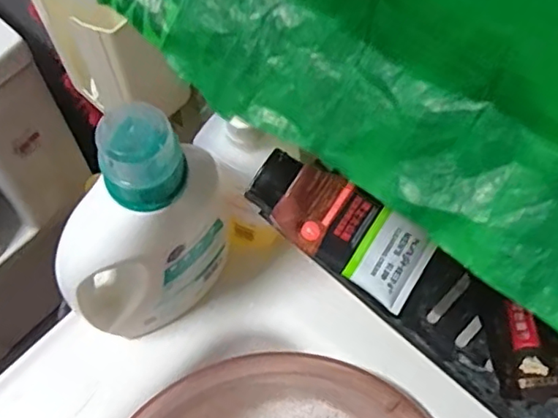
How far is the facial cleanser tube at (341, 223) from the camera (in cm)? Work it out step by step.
Opposite edges: (259, 170), (418, 281)
Physical span ≈ 13.3 cm
Span in the image = √((418 - 259)² + (281 - 170)²) = 194 px
Focal length ≈ 580 px
Distance = focal length · physical span / span in the image = 580 · 13.3 / 194 = 39.8 cm
